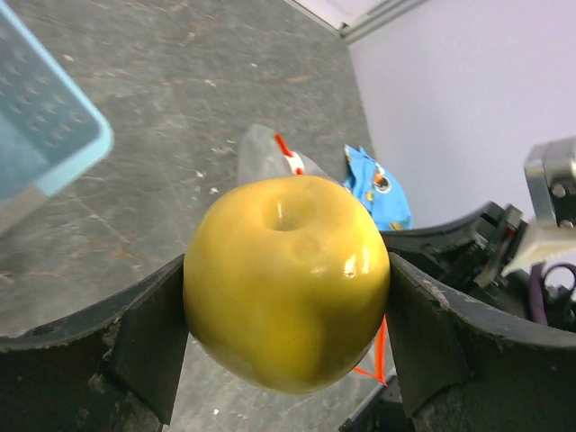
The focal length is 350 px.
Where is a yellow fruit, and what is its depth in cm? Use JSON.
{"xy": [286, 280], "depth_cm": 9.5}
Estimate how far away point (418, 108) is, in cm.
77.8
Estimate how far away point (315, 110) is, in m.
0.636
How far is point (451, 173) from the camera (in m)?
0.748
